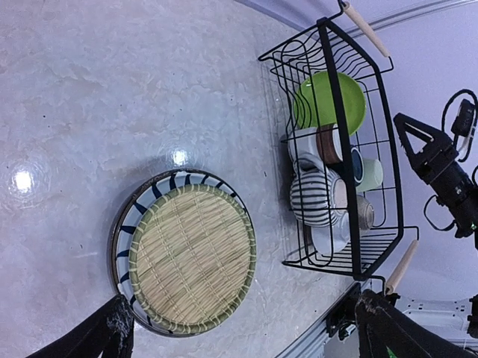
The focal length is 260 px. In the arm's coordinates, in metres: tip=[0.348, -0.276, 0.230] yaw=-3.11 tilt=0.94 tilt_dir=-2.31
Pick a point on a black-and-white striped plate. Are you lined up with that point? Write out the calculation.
Black-and-white striped plate: pixel (129, 227)
Where the gripper would land if it went straight down: (101, 252)
Offset right in the picture ≈ 0.021 m
Offset up in the picture ≈ 0.029 m
Picture right, in the arm's axes = (cos(yaw), sin(yaw)) = (cos(-3.11), sin(-3.11)) = (-1.000, -0.032)
Picture up, in the arm's axes = (-sin(yaw), cos(yaw)) = (0.032, -1.000)
Move = offset right * picture right + offset up * picture up = 0.021 * (-1.000, -0.032) + 0.029 * (0.032, -1.000) = (-0.020, -0.030) m
Target = tip + move = (0.348, -0.276) + (-0.020, -0.030) = (0.328, -0.306) m
Length of the move = sqrt((-0.020)^2 + (-0.030)^2) = 0.036 m
Lined up (within 0.02 m)? 0.036 >= 0.02, so no
